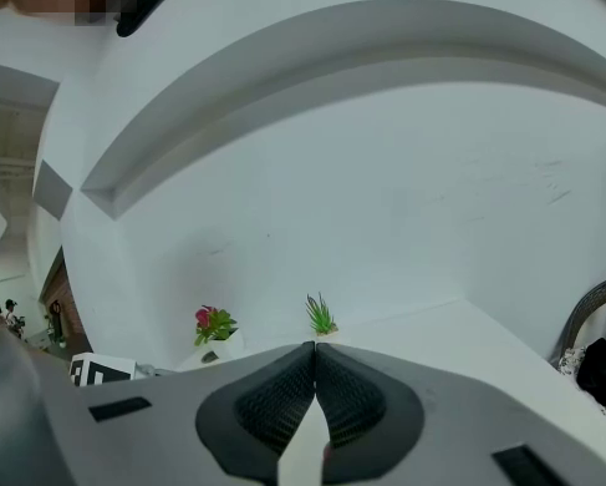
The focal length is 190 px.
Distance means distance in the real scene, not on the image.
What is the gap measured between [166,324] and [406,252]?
90.3cm

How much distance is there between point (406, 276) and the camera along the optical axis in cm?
42.1

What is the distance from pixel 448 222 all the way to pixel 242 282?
574mm

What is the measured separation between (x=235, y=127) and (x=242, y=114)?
0.045 meters

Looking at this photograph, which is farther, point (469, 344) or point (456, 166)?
point (456, 166)

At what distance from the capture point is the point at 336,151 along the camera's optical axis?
0.433m

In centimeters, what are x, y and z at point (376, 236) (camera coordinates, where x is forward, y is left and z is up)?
(43.1, -17.6, 1.7)

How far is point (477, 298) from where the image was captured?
37.8cm

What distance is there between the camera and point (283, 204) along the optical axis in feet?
1.563

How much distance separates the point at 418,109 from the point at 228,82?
516 millimetres

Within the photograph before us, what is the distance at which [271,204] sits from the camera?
0.484 metres

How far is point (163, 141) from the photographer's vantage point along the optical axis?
21.64 inches

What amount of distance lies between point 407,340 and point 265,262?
0.392 meters

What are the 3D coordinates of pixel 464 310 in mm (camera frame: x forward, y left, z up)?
(343, -383, -160)

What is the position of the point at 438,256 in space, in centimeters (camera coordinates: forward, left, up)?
(39.8, -33.3, -3.1)

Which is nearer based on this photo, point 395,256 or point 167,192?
point 395,256

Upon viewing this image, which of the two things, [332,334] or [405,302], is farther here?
[405,302]

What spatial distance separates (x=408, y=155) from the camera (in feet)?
1.290

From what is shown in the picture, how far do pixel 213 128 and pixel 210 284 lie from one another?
483 millimetres

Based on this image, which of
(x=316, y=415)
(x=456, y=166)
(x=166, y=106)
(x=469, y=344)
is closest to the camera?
(x=316, y=415)

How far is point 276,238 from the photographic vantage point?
489 mm

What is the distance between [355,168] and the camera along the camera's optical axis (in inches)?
16.80

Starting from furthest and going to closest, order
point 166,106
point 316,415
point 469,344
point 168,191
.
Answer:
point 168,191
point 166,106
point 469,344
point 316,415
